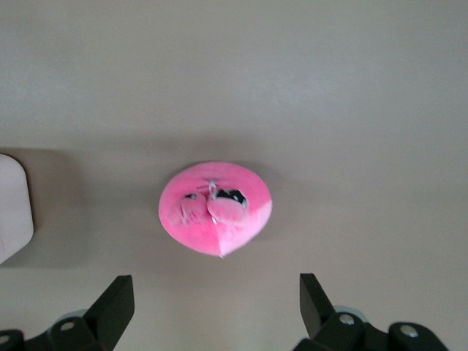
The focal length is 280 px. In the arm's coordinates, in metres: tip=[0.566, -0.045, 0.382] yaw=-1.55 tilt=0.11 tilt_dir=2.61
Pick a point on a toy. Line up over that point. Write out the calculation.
Toy: at (216, 208)
Going straight down, the gripper lands at: (238, 172)
Offset right in the image ≈ -0.027 m
Offset up in the image ≈ -0.029 m
Image right, in the arm's axes = (cos(yaw), sin(yaw)) = (cos(-1.55), sin(-1.55)) = (0.021, -1.000)
Image up, in the arm's axes = (-sin(yaw), cos(yaw)) = (1.000, 0.021)
Move = offset right * image right + offset up * image up = -0.027 * (0.021, -1.000) + (-0.029) * (1.000, 0.021) = (-0.030, 0.026) m
Target = tip + move = (0.566, -0.045) + (-0.030, 0.026) = (0.536, -0.019) m
Distance to move = sqrt((-0.030)^2 + 0.026^2) = 0.040 m
Lined up before the move (within 0.02 m)? 0.040 >= 0.02, so no
